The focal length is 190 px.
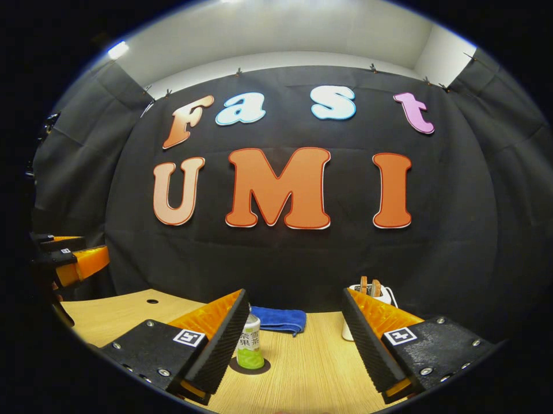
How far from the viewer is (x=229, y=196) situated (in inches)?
25.22

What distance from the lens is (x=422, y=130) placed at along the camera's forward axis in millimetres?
548

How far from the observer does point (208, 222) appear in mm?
644

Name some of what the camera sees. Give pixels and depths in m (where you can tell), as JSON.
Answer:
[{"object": "folded blue cloth", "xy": [281, 318], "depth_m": 0.474}, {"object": "white toaster", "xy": [377, 295]}, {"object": "dark round coaster", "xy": [265, 368]}, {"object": "water bottle", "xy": [250, 344]}, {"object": "wooden table", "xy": [314, 368]}]

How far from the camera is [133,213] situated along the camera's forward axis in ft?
2.261

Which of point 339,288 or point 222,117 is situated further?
point 222,117

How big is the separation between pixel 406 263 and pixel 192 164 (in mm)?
916

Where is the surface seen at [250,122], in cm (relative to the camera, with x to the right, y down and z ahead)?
(-11.4, -39.5, 68.6)

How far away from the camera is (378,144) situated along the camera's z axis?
0.572 metres

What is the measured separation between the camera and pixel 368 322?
8.0cm

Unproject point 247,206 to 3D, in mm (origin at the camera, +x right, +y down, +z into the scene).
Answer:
(-98, -4, 620)

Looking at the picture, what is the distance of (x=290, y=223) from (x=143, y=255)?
70.8 centimetres

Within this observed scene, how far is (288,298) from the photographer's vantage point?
0.577 metres

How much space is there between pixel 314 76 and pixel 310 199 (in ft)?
2.370

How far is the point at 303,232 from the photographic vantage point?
57.8 centimetres

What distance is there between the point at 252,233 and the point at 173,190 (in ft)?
1.329

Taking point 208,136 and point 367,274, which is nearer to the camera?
point 367,274

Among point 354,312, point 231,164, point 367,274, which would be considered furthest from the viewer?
point 231,164
